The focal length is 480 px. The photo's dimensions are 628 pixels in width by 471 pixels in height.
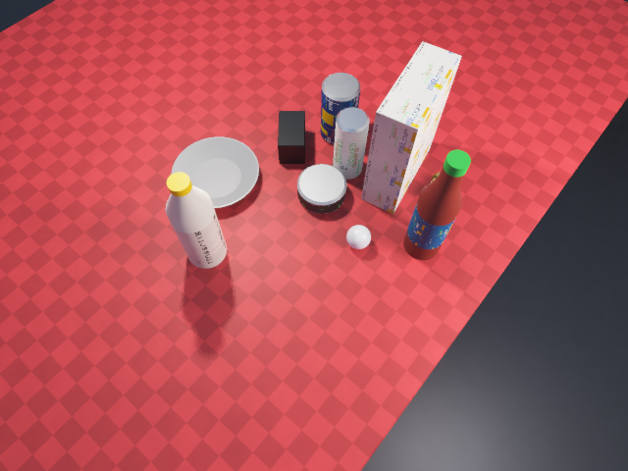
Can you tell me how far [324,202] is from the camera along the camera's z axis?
2.635ft

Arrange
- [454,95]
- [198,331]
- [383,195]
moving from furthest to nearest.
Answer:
[454,95] > [383,195] > [198,331]

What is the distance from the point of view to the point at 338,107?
2.660 ft

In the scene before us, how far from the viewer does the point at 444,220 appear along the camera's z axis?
0.68 m

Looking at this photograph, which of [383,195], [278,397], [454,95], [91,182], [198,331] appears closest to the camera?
[278,397]

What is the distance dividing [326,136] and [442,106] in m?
0.22

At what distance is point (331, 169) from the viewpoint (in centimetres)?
83.4

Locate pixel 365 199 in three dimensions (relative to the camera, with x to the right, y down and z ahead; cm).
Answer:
(9.0, -6.2, 84.1)

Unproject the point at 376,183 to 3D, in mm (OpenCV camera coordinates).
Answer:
(101, -85, 785)

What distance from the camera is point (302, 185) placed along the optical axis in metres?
0.82

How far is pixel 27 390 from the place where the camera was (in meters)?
0.69

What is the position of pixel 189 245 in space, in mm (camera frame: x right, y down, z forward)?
(-183, 15, 713)

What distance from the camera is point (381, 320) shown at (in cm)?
74.3

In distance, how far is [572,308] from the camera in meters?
1.73

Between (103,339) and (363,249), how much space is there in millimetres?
426

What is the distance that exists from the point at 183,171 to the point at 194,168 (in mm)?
23

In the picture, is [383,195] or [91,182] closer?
[383,195]

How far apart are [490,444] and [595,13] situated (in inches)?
48.48

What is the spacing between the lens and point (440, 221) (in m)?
0.68

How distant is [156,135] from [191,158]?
0.10m

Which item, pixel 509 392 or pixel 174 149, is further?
pixel 509 392

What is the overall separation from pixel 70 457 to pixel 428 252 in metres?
0.59

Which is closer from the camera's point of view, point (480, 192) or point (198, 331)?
point (198, 331)
